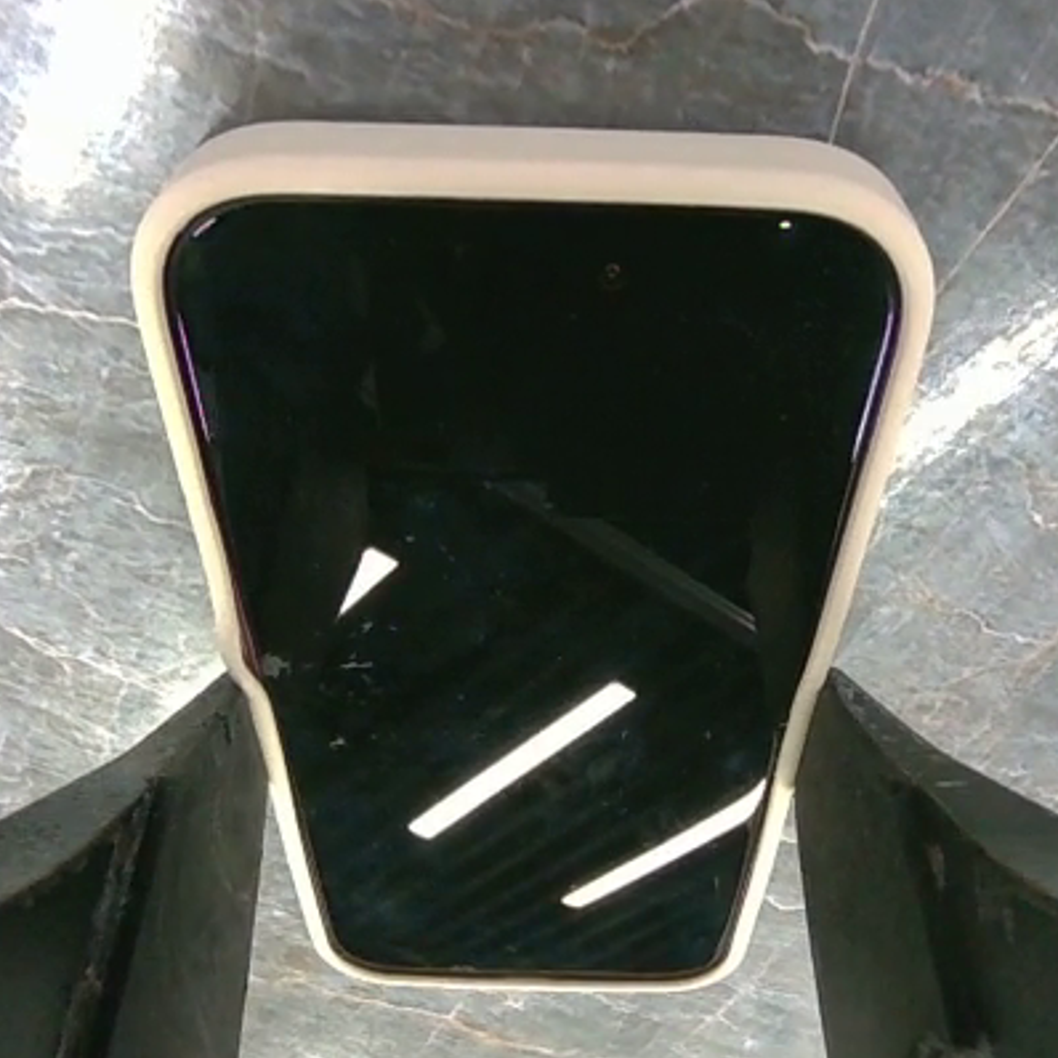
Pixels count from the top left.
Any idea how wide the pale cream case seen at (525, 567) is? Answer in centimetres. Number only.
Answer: 7.6
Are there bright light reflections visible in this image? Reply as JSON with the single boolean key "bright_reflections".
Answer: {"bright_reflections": true}
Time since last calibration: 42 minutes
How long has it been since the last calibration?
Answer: 42 minutes
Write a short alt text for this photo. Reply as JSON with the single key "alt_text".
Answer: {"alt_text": "A phone with a dark screen in a pale cream case, between two black gripper fingers on a grey marbled surface"}
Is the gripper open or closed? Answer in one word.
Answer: Open
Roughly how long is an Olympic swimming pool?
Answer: 50 metres
